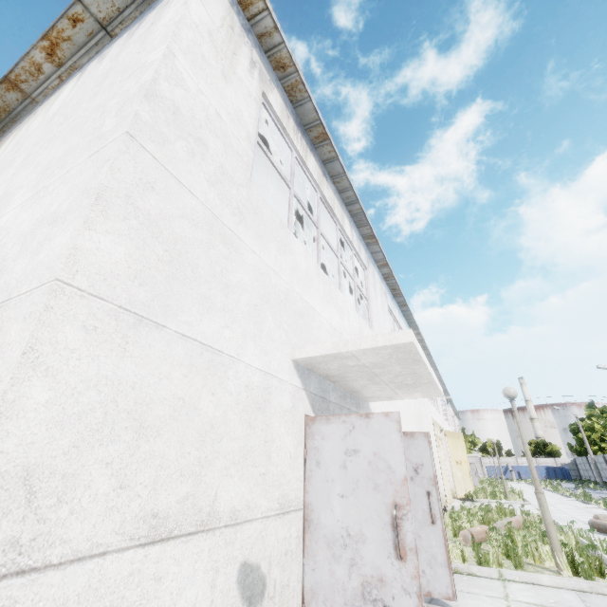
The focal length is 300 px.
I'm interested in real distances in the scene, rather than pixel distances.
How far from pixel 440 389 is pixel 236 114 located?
17.3ft

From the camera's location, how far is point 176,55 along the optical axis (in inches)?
120

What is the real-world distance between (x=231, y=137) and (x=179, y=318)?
8.21 feet

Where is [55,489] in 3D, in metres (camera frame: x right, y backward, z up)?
(-1.22, -1.49, -0.92)

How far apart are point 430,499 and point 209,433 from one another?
416 centimetres

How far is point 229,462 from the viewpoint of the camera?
2.56 meters

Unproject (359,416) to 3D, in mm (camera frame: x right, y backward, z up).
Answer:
(662, -3562, -1330)

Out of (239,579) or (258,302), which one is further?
(258,302)

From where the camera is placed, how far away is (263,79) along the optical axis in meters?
4.95

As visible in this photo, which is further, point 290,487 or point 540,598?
point 540,598

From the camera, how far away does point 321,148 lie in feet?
22.2

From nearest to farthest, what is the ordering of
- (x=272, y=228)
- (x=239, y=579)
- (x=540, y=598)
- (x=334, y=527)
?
(x=239, y=579) → (x=334, y=527) → (x=272, y=228) → (x=540, y=598)

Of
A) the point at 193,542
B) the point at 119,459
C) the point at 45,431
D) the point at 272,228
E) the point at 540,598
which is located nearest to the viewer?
the point at 45,431

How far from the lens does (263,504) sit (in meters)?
2.83

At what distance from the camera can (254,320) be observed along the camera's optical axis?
10.9ft

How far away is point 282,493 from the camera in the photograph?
312cm

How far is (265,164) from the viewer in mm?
7336

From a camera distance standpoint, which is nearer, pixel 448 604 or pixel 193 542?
pixel 193 542

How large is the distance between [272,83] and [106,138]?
3.88 metres

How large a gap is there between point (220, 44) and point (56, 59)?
4170 millimetres

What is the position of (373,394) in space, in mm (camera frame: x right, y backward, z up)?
(1286, -5598, -1671)

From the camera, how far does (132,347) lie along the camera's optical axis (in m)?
2.00

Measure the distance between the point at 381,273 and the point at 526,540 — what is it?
8416 mm
